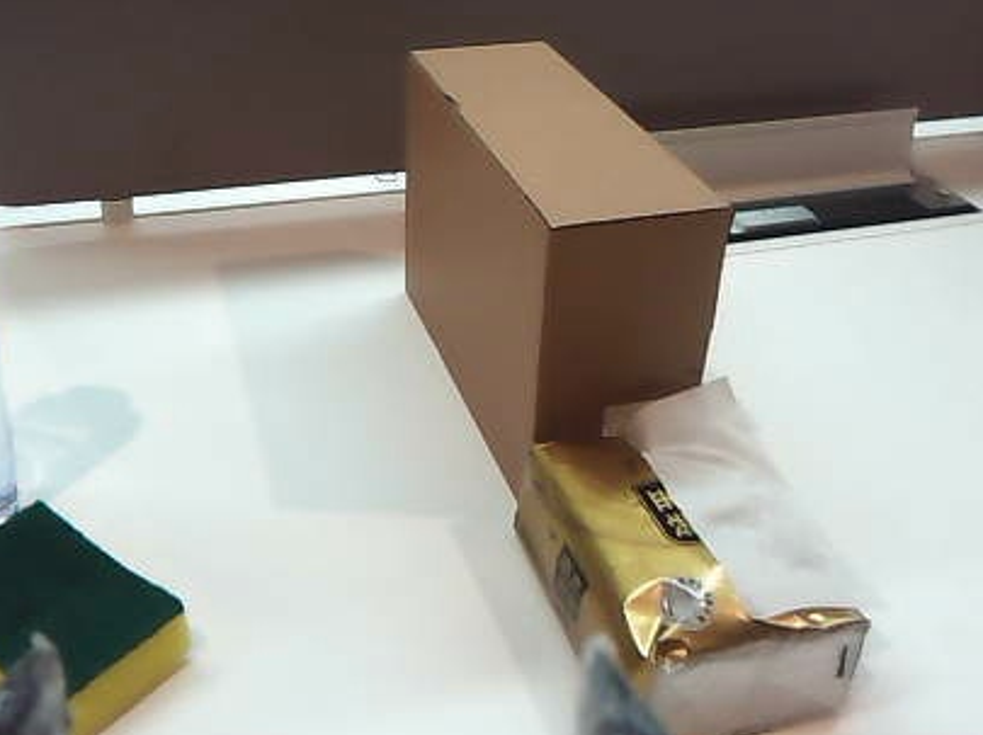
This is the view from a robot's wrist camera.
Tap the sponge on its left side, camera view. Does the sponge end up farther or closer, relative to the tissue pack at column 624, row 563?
Closer.
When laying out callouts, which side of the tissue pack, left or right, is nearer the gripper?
Left.
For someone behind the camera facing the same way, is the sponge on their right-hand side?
No.
